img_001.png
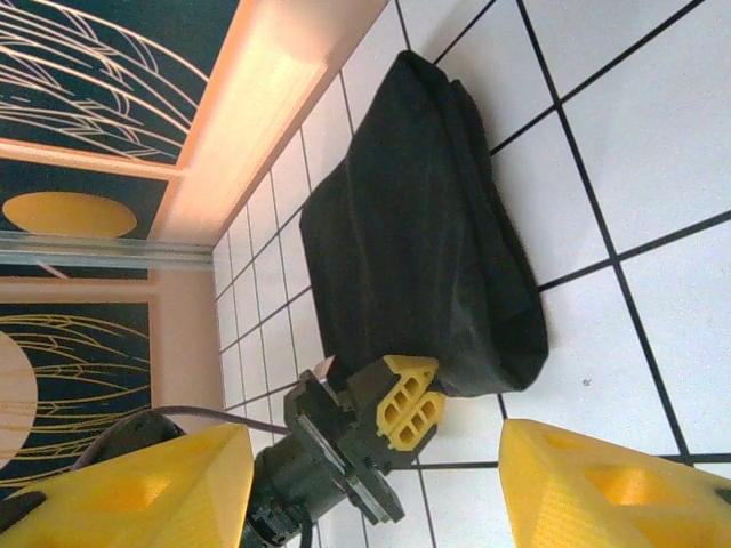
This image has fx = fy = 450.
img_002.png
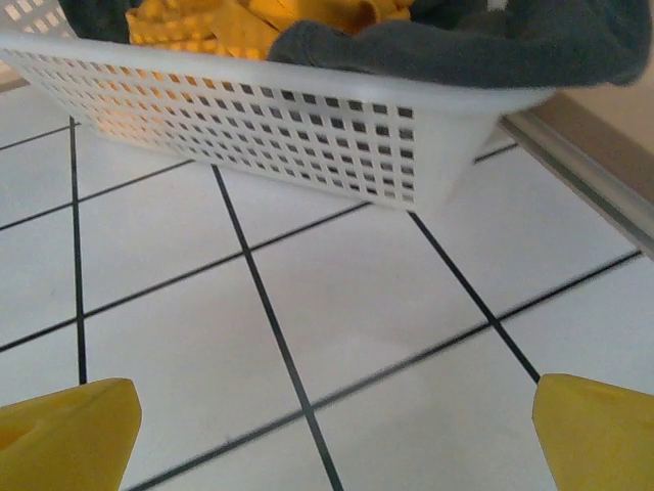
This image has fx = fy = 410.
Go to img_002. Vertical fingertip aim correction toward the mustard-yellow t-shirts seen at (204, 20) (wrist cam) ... Up
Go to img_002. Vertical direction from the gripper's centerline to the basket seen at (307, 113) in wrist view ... Up
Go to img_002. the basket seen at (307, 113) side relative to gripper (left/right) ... Left
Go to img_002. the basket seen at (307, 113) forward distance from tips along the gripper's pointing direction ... 12.4 cm
